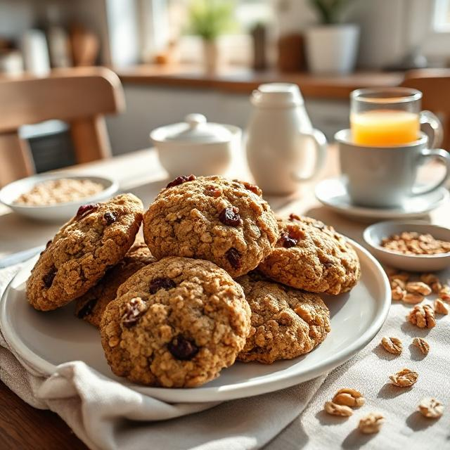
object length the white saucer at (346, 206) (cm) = 14.6
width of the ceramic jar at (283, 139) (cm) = 9.2
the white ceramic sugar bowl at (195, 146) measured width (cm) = 10.0
